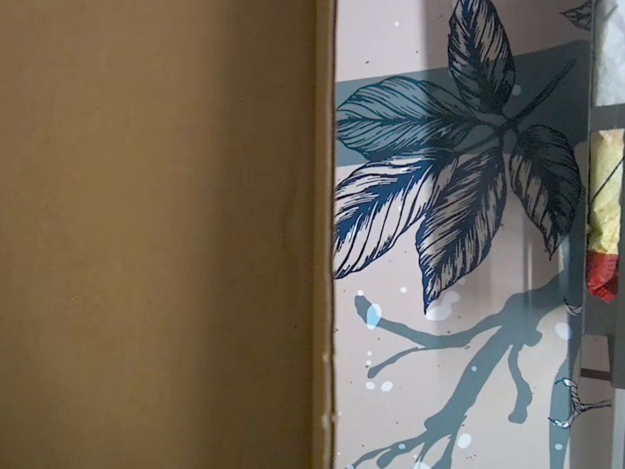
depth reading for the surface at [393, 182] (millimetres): 516
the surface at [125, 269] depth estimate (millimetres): 129
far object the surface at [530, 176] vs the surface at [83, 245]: surface at [530, 176]
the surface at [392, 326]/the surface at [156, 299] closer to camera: surface at [156, 299]
